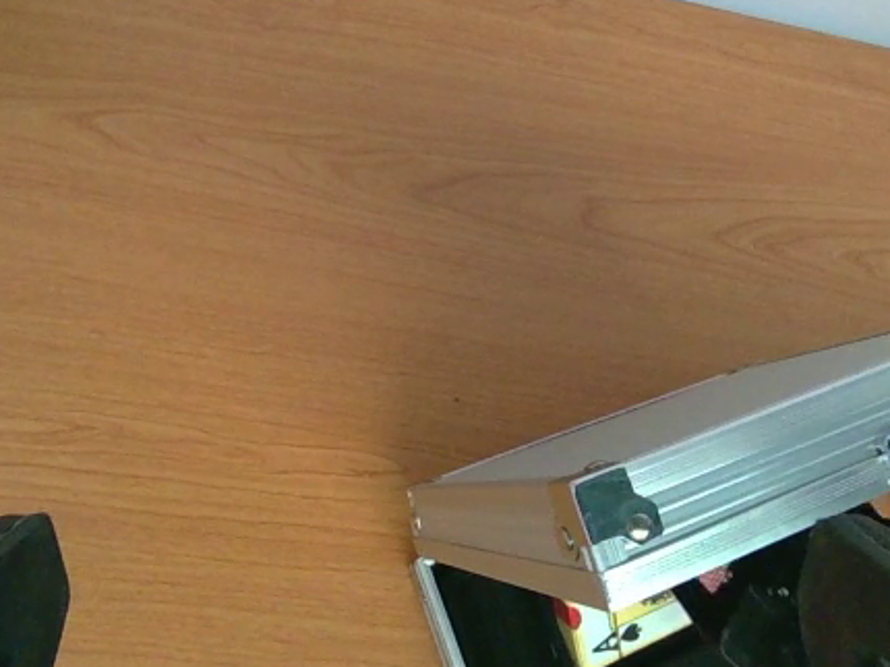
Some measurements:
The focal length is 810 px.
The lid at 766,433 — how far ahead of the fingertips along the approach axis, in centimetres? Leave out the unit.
9.7
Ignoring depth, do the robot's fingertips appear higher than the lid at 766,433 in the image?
no
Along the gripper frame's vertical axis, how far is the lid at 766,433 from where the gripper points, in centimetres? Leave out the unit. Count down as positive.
5.2
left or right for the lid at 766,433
right
